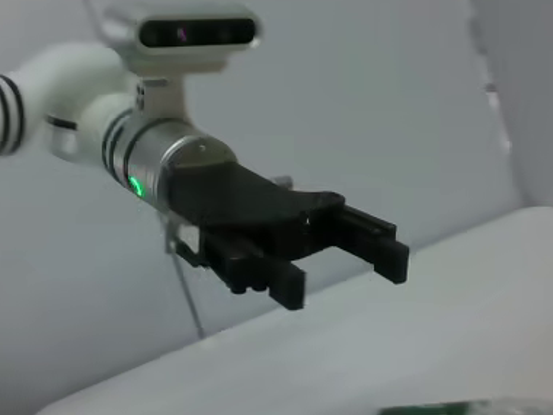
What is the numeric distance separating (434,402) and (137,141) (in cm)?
27.8

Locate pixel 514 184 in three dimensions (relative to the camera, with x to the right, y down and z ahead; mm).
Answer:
(275, -27, 1027)

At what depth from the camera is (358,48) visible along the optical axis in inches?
37.28

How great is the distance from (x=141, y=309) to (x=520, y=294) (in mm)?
380

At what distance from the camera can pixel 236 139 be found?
0.921 meters

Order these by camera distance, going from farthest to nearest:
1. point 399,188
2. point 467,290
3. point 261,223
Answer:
point 399,188 > point 467,290 > point 261,223

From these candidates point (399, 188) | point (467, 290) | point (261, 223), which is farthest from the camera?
point (399, 188)

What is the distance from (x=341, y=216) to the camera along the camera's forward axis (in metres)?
0.469

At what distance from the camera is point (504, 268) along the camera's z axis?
0.847 metres

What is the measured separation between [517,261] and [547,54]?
0.703 feet

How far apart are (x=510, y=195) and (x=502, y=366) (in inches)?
16.37

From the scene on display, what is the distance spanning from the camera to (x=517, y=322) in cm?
71.5

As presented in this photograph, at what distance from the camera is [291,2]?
91.7 cm

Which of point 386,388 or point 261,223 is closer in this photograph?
point 261,223

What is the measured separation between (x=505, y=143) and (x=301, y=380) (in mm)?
428

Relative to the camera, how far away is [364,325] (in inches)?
32.13

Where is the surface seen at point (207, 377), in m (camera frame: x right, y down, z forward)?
(-0.064, 0.156, 0.817)

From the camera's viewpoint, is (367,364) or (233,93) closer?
(367,364)

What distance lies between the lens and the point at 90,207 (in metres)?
0.887

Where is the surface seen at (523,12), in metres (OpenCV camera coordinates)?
(0.253, -0.200, 0.903)

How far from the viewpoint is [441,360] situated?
2.256ft

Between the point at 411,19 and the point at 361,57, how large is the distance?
0.233ft

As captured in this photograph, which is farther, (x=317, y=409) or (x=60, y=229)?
(x=60, y=229)
